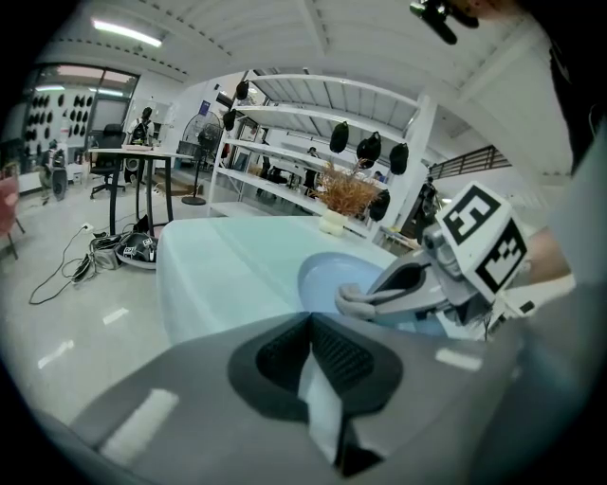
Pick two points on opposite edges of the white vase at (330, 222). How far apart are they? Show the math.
Real size ≈ 8.8 cm
Edge pixels: (320, 218), (343, 227)
Size in pixels = √((343 - 320)² + (227 - 218)²) = 25 px
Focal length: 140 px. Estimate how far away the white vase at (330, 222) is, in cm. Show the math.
Depth = focal length × real size / size in pixels = 140 × 8.8 / 25 = 49.3 cm
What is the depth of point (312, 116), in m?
1.07
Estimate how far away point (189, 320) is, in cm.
10.1
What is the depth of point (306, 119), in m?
1.21
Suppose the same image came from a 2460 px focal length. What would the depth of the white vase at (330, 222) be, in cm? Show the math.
Depth = focal length × real size / size in pixels = 2460 × 8.8 / 25 = 865.9 cm
